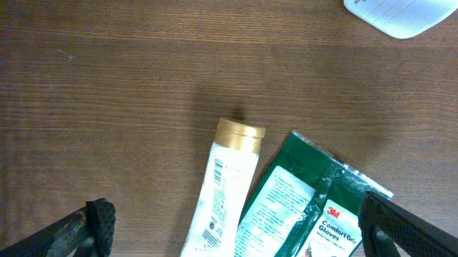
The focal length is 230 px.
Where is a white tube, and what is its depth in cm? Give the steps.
Location: (236, 146)
Edges: (202, 187), (245, 198)
Size in the image = sqrt((245 - 202)**2 + (198 - 187)**2) = 44 px
Physical size ~ 4.4 cm
Depth = focal length * physical size / size in the image = 230 * 4.4 / 44 = 23.0 cm
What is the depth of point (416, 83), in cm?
26.9
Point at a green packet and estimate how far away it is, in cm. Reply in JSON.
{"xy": [298, 223], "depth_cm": 25.9}
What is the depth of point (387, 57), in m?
0.268
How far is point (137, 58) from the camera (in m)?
0.265
